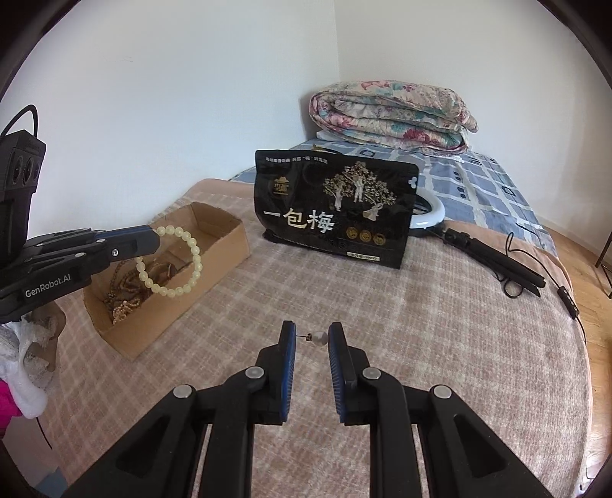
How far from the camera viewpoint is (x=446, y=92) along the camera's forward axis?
625 mm

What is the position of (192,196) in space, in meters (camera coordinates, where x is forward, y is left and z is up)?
(0.558, 0.309, 0.187)

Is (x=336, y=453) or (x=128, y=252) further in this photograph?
(x=336, y=453)

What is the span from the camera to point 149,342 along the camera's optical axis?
241 mm

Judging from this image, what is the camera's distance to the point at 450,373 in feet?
0.647

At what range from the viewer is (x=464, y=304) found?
0.861 feet

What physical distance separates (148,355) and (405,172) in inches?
15.42

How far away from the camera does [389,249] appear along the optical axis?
0.989 ft

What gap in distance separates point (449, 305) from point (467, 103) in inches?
53.72

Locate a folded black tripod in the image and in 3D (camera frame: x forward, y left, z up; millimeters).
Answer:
(493, 261), at (298, -305, 8)

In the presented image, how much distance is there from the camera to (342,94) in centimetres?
80.2

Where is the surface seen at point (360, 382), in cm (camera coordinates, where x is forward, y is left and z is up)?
(7.2, -1.8, -4.0)

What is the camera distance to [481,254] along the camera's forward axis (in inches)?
12.31

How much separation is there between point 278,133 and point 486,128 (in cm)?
119.2

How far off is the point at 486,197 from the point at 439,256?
0.437 metres

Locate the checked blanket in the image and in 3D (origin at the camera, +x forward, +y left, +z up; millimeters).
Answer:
[421, 326], at (249, -133, -71)

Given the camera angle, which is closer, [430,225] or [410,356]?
[410,356]

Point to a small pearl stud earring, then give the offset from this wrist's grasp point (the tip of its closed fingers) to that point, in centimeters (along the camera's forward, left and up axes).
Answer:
(319, 339), offset (0.9, -0.6, -0.8)

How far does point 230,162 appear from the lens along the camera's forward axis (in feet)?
2.278

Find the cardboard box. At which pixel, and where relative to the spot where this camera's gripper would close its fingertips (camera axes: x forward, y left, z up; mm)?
(230,238), offset (179, 108, 75)

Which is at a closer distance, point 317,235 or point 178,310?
point 178,310

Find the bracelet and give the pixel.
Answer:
(180, 264)
